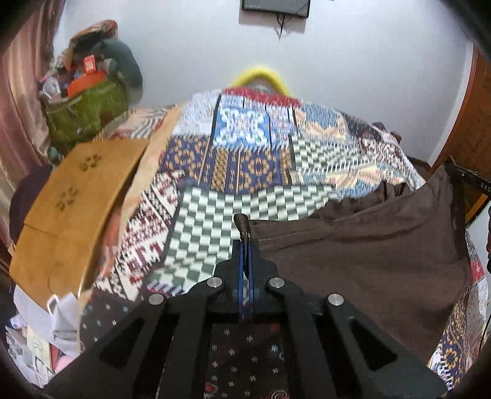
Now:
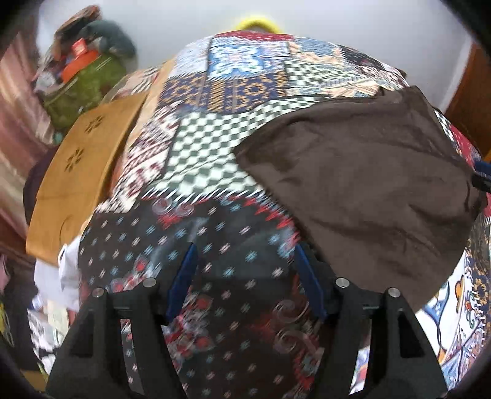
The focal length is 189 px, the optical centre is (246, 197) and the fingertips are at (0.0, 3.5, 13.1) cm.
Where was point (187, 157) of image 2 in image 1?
[188, 243]
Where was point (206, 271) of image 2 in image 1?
[213, 366]
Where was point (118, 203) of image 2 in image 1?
[121, 287]
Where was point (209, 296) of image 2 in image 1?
[216, 384]
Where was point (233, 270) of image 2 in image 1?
[236, 369]
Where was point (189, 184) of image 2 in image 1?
[192, 281]
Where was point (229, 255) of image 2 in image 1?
[235, 356]
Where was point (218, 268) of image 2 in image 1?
[225, 366]
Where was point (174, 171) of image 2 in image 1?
[175, 257]
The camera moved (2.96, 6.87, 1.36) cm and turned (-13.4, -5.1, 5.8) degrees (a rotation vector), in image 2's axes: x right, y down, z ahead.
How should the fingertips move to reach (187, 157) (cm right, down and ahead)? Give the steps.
Match in image 1: (188, 243)
Lens distortion: too large to triangulate
Depth ≈ 26.4 cm
Right of the camera ≈ -8.7 cm
Down from the camera ≈ -5.9 cm
From the fingertips = (right, down, depth) − fingertips = (-8.7, -5.9, 26.4) − (0.0, 3.5, 13.1) = (-8.7, -9.4, 13.3) cm
Is that point where the fingertips would close? no
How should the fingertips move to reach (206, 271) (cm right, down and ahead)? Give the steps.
Match in image 1: (213, 366)
Lens distortion: too large to triangulate
Depth ≈ 14.8 cm
Right of the camera ≈ -3.4 cm
Down from the camera ≈ 6.2 cm
From the fingertips = (right, down, depth) − fingertips = (-3.4, 6.2, 14.8) − (0.0, 3.5, 13.1) = (-3.4, 2.7, 1.7) cm
Is that point where the fingertips would close? no
